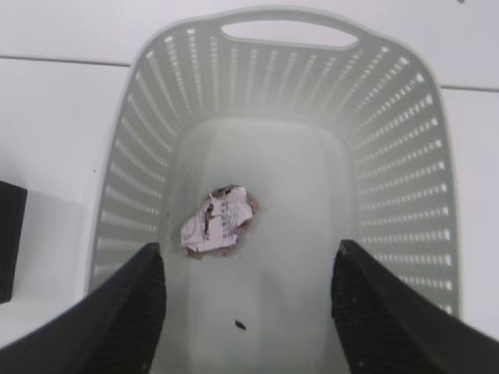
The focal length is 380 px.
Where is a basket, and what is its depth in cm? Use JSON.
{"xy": [331, 134], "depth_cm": 26.9}
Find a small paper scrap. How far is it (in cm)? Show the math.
Position in the image: (224, 214)
Edge pixels: (196, 251), (246, 190)
Span in pixels = √((246 − 196)² + (251 − 190)²) = 79 px
Real span ≈ 4.7 cm
Distance = focal length × real span / span in pixels = 380 × 4.7 / 79 = 22.6 cm
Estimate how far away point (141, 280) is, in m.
0.09
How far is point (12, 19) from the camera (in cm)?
27.0
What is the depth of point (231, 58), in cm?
21.2
